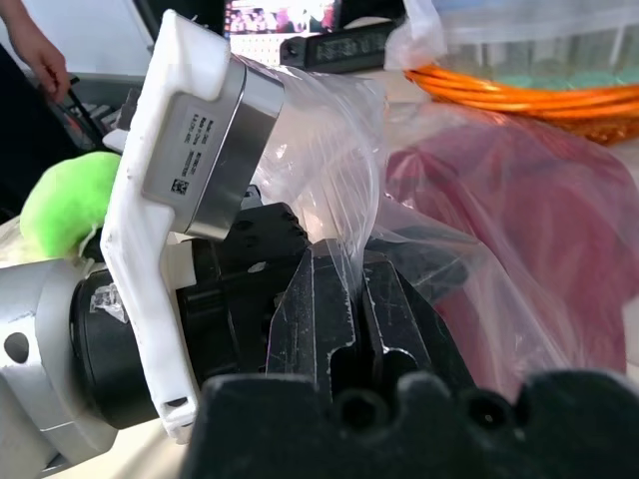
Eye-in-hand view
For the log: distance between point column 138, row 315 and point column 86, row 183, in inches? I'd say 12.1 in.
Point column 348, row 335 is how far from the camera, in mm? 66 mm or so.
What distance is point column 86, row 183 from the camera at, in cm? About 33.4 cm.
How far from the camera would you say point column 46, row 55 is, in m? The camera is 0.770 m from point column 46, row 55.
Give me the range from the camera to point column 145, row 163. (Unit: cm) 8.0 cm or so.
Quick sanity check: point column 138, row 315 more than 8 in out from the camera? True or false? false
